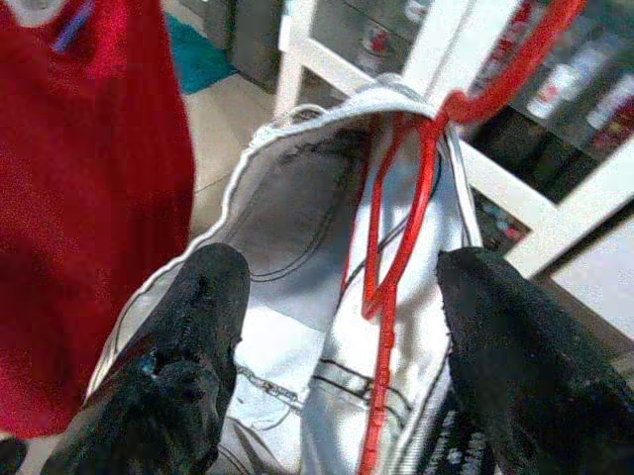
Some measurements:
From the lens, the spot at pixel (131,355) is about 65mm away.
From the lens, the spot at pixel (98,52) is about 307mm away.
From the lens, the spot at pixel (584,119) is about 649mm away.
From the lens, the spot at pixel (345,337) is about 127mm away.
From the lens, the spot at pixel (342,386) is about 119mm away.
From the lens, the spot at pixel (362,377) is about 116mm away.
